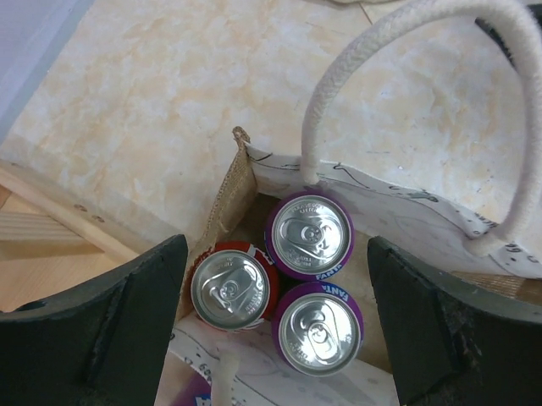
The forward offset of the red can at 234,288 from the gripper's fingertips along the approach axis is 1.8 centimeters.
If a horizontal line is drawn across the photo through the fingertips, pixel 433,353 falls below it.
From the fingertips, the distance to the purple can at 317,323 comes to 9.5 centimeters.
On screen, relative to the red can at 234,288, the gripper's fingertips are higher.
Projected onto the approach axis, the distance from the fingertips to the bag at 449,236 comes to 4.9 centimeters.
